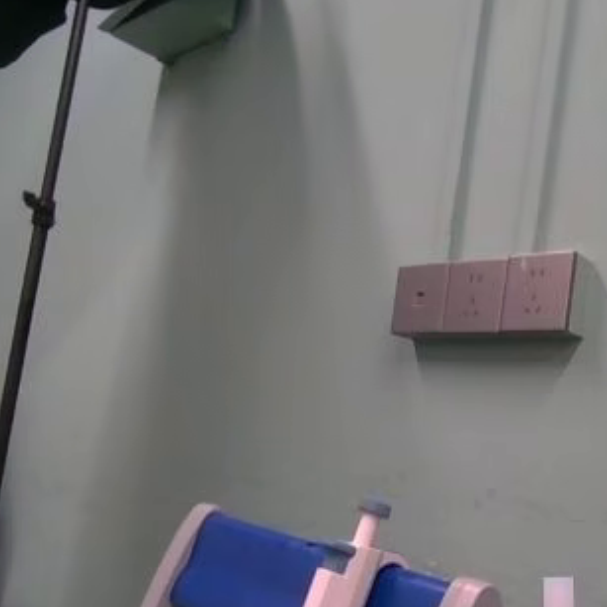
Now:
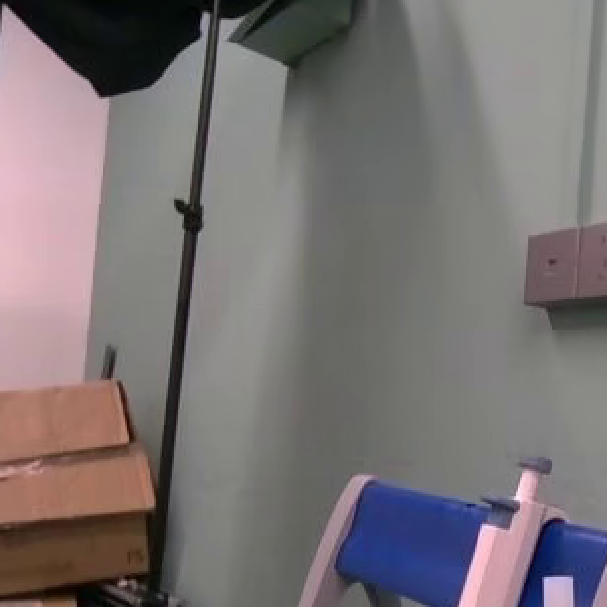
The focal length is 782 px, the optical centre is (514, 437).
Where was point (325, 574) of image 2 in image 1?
[158, 605]
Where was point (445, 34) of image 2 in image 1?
[329, 55]
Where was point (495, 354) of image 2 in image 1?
[360, 380]
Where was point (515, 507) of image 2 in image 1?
[351, 552]
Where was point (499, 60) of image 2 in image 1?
[381, 88]
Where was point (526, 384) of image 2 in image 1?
[389, 412]
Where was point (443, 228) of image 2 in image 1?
[315, 248]
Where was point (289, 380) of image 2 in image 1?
[144, 389]
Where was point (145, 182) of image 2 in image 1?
out of view
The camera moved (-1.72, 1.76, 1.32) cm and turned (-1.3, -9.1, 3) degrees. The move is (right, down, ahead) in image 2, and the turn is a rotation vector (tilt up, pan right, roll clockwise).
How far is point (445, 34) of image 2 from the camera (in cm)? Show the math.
Match in image 1: (329, 55)
Lens distortion: small
Without the rotation = (329, 55) rotated by (1.3, 9.1, -3) degrees = (435, 50)
Shift in y = 50 - 34 = 16 px
Pixels from centre = 50 - 437 = -387 px
Depth = (focal length * move down - pixels from centre * move ahead) / shift = (782 * 1.76 - (-387) * 1.32) / 16 = (1376.32 - (-510.84)) / 16 = 1887.16 / 16 = 117.9 cm
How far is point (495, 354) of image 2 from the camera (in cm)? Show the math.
Match in image 1: (360, 380)
Lens distortion: small
Without the rotation = (360, 380) rotated by (1.3, 9.1, -3) degrees = (483, 368)
Shift in y = 368 - 354 = 14 px
Pixels from centre = 368 - 437 = -69 px
Depth = (focal length * move down - pixels from centre * move ahead) / shift = (782 * 1.76 - (-69) * 1.32) / 14 = (1376.32 - (-91.08)) / 14 = 1467.4 / 14 = 104.8 cm
